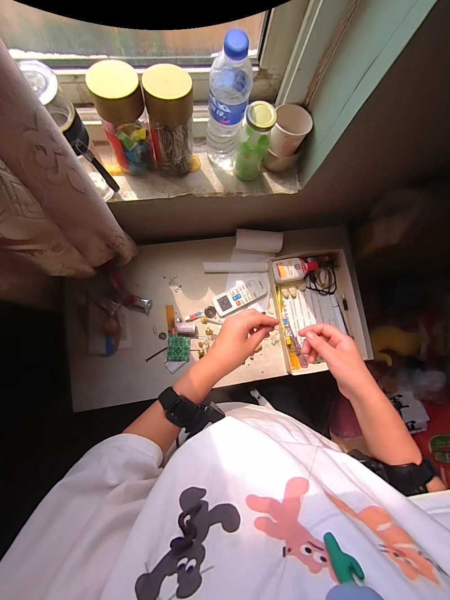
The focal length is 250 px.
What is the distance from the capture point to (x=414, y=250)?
3.073ft

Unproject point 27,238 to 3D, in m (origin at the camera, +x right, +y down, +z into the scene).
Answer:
(-0.213, -0.067, 0.274)

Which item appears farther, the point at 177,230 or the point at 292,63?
the point at 177,230

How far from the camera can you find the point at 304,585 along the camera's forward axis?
17.0 centimetres

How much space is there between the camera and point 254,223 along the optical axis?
69.4 cm

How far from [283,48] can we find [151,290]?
0.544m

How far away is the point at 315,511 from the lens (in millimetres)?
224

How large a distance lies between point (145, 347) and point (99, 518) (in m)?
0.429

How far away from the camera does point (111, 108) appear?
1.246ft

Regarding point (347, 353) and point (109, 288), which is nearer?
point (347, 353)

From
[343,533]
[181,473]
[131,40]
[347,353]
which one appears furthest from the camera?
[131,40]

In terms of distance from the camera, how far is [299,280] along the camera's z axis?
706 mm

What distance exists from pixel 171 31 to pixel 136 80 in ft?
0.420

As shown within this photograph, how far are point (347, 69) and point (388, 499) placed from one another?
22.12 inches

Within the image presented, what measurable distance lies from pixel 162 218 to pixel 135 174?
166 millimetres

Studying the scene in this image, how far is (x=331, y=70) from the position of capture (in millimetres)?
407

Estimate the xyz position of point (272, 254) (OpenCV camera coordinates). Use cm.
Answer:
(13.0, -12.5, 70.3)

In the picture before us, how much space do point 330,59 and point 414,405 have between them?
3.637 feet

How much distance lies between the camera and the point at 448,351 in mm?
934

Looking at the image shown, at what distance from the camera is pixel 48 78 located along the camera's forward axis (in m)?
0.295

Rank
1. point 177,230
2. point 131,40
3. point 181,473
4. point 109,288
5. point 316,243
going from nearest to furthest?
point 181,473 < point 131,40 < point 109,288 < point 177,230 < point 316,243

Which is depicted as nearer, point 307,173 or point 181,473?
point 181,473

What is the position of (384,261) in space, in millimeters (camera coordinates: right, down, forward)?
(623, -153, 993)
